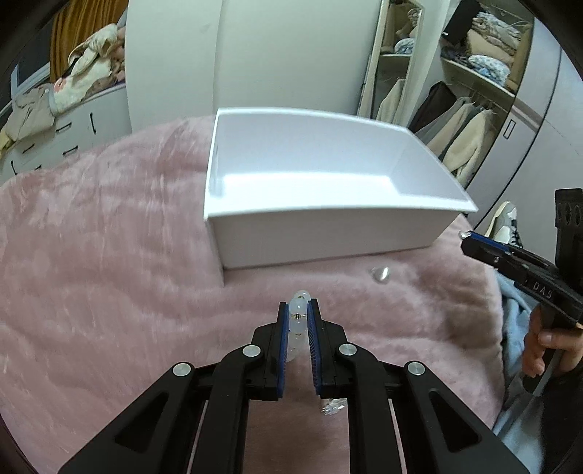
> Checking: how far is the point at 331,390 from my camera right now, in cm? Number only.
6.2
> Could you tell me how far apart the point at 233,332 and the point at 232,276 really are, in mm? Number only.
57
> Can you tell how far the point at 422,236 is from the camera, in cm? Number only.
24.5
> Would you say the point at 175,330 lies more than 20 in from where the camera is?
no
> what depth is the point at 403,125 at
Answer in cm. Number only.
135.5
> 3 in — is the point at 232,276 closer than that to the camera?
no
